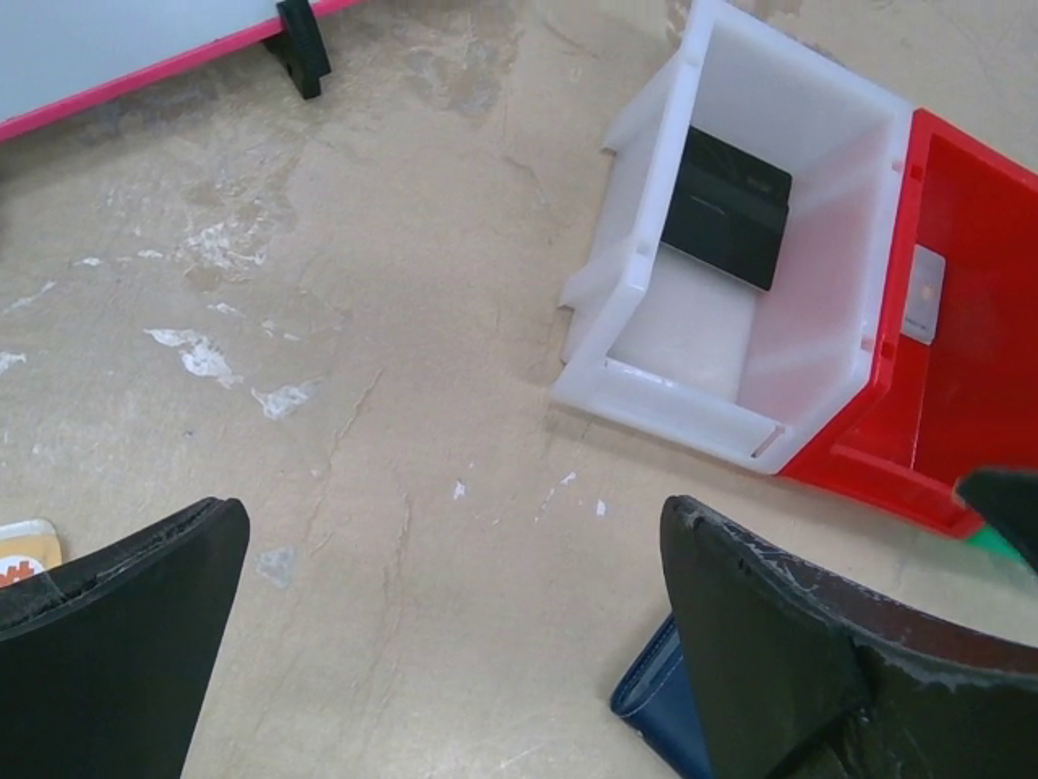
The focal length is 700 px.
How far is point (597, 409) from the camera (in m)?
0.311
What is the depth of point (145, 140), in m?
0.297
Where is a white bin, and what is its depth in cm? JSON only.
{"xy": [720, 364], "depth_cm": 36.8}
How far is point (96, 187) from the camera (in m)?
0.289
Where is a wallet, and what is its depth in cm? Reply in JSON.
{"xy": [654, 705], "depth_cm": 31.9}
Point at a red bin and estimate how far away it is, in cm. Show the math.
Pixel: (964, 406)
Edges: (904, 516), (1031, 172)
Span in the image = sqrt((1031 - 904)^2 + (516 - 172)^2) = 367 px
True span: about 18.2 cm
Distance from the camera = focal length * true span / span in the image = 700 * 18.2 / 367 = 34.7 cm
